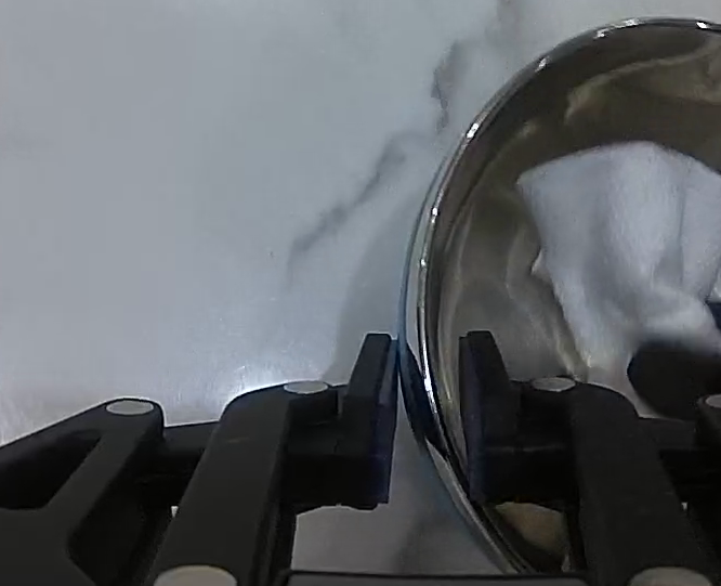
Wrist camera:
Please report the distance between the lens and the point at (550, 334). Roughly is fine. 0.18 m.
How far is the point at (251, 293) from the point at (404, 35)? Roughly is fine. 0.09 m.
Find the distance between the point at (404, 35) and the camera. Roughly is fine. 0.22 m.
